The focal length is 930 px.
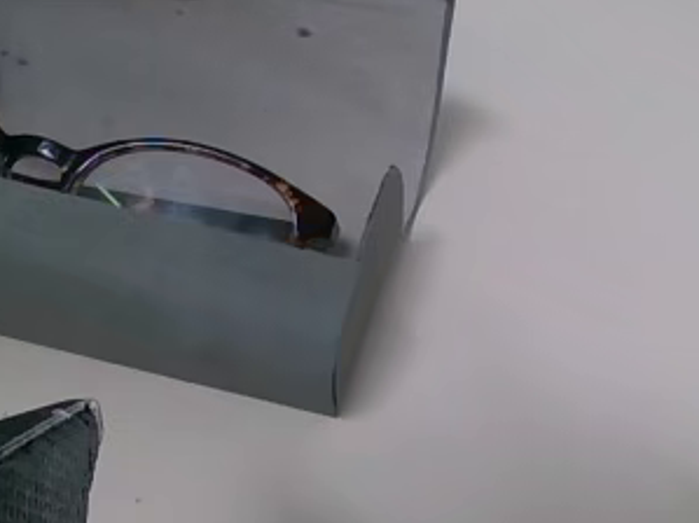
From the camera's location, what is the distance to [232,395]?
0.641 ft

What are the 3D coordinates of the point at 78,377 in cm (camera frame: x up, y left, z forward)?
(-2.5, 5.9, 19.8)

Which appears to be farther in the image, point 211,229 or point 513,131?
point 513,131

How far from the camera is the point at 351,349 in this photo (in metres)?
0.195

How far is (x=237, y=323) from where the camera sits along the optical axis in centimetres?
18.5

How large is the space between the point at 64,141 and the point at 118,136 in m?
0.015

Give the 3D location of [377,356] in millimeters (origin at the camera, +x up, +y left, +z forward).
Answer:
(-21, -6, 206)

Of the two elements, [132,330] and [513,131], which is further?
[513,131]

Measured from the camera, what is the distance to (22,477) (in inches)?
3.05

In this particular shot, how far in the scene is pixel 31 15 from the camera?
0.269 metres

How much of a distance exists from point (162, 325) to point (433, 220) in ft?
0.273

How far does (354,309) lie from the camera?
185 millimetres

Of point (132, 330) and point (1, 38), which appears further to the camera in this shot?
point (1, 38)

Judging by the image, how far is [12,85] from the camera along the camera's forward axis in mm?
268

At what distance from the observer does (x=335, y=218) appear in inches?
9.21

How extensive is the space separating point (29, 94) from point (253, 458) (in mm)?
140

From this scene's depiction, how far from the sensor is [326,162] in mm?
247

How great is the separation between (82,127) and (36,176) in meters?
0.033

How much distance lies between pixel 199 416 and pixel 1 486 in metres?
0.118

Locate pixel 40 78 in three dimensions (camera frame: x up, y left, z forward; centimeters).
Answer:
(5.2, 8.7, 26.7)
